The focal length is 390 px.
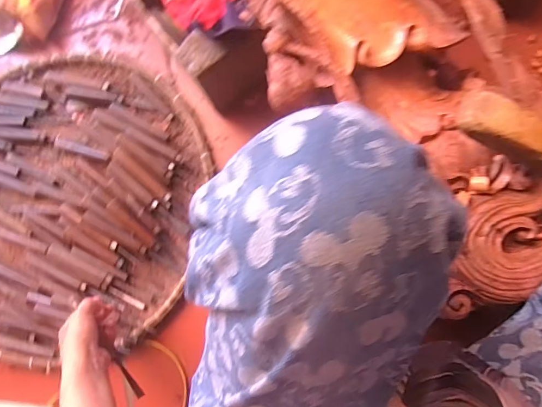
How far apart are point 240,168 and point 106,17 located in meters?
0.688

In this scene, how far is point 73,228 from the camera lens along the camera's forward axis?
25.29 inches

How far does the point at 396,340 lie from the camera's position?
23.4 cm

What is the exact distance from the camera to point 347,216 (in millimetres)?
172

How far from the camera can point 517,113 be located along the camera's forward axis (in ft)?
1.114

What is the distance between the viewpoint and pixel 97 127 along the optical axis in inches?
27.58

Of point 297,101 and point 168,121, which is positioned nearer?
point 297,101

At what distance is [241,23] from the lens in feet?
1.712

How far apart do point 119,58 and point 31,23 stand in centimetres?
16.2

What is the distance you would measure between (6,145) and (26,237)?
0.165m

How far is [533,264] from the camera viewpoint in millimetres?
376

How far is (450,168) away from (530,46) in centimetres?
40.6

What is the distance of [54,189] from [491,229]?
666 mm

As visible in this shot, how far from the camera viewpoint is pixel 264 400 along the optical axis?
226 mm

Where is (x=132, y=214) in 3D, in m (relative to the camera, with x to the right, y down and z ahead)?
(-0.223, 0.021, 0.641)

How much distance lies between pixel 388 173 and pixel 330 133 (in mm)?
34

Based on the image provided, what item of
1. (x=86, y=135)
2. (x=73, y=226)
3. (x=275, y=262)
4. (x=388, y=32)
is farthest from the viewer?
(x=86, y=135)

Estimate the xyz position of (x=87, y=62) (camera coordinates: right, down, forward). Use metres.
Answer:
(-0.321, -0.245, 0.725)

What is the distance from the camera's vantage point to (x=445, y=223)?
19.3cm

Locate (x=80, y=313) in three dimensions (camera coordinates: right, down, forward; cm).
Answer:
(-23.9, 14.0, 49.2)

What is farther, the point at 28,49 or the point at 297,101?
the point at 28,49

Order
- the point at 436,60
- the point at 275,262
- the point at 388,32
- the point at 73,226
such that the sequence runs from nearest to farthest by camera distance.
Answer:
1. the point at 275,262
2. the point at 388,32
3. the point at 436,60
4. the point at 73,226

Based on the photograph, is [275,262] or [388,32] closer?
[275,262]
